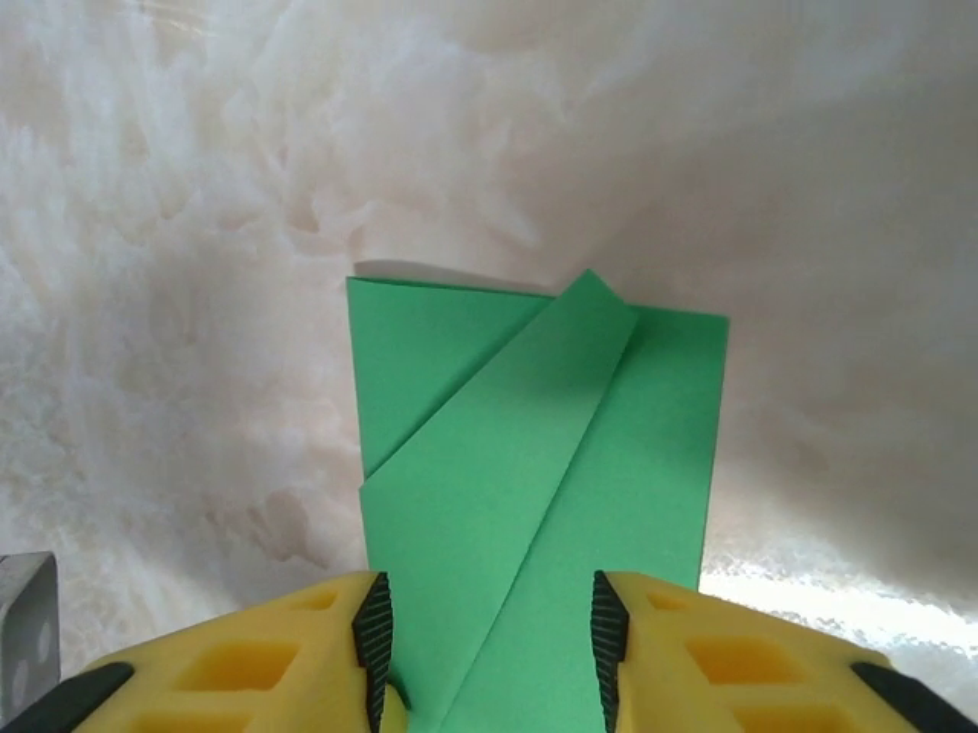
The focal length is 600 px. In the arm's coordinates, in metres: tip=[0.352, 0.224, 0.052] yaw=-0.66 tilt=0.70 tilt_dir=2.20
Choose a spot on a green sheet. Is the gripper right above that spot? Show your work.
Green sheet: pixel (538, 431)
Where the gripper would land: (617, 501)
Offset right in the picture ≈ -0.019 m
Offset up in the picture ≈ 0.011 m
Picture right, in the arm's axes = (cos(yaw), sin(yaw)) = (cos(-0.66), sin(-0.66)) = (0.790, -0.613)
Picture up, in the arm's axes = (-sin(yaw), cos(yaw)) = (0.613, 0.790)
Move = offset right × picture right + offset up × picture up = -0.019 × (0.790, -0.613) + 0.011 × (0.613, 0.790) = (-0.008, 0.020) m
Target = tip + move = (0.352, 0.224) + (-0.008, 0.020) = (0.344, 0.244) m
Distance to move = √((-0.008)² + 0.020²) = 0.022 m
Lined up (within 0.02 m)? 0.022 ≥ 0.02, so no
